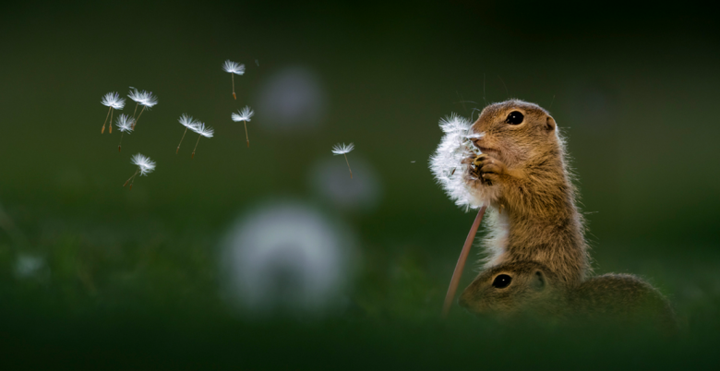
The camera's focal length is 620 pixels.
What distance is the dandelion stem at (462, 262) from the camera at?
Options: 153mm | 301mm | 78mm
301mm
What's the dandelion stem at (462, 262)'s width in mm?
3mm.
